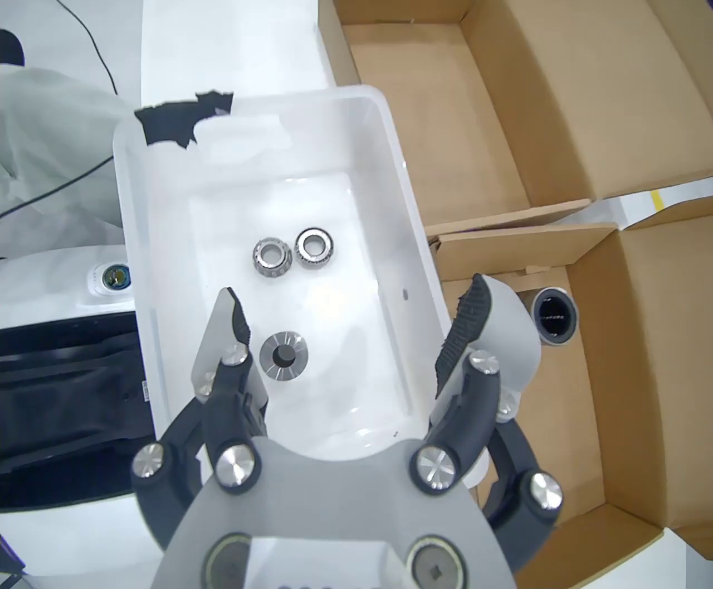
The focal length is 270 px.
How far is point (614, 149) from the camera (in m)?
0.252
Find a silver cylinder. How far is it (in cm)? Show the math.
Location: (553, 309)
Edge pixels: (541, 289), (567, 341)
Apparent span = √((567 − 541)² + (341 − 289)²) = 58 px
Actual span ≈ 5.0 cm
Depth = focal length × actual span ÷ apparent span = 270 × 5.0 ÷ 58 = 23.3 cm
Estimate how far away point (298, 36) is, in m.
0.309
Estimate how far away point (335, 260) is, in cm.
27.4
